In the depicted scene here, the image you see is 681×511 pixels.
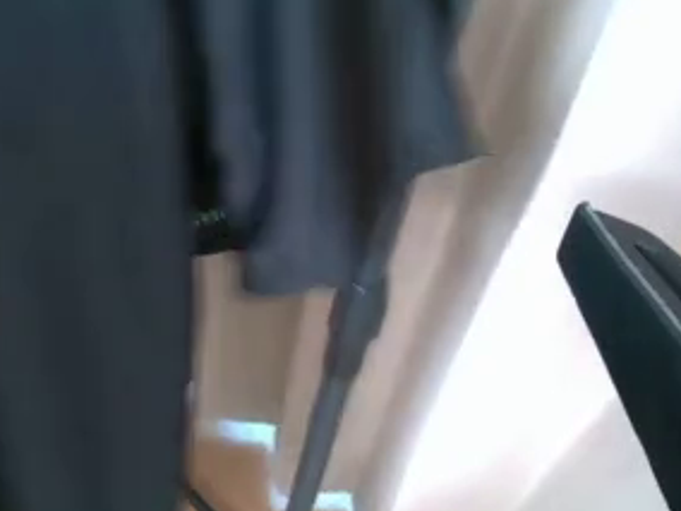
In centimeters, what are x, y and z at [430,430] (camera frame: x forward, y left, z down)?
(84.6, -9.3, 18.8)

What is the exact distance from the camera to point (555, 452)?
0.83 metres

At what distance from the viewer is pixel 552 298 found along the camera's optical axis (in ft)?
2.20

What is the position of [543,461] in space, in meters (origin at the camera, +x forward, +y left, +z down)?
(0.849, -0.210, 0.218)

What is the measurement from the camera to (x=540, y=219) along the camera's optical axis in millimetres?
606

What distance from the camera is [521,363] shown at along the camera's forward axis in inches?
29.22

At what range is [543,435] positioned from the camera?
0.81 m

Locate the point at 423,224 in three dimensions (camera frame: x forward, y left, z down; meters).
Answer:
(0.754, -0.075, -0.029)

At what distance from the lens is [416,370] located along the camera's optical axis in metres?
0.86

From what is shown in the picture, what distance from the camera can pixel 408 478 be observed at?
930 mm

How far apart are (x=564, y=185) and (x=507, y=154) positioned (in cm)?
6.1

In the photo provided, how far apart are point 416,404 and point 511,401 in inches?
4.60

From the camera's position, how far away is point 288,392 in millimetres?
1131

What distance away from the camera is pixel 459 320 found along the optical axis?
73.5cm

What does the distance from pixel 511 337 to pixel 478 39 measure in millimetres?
263
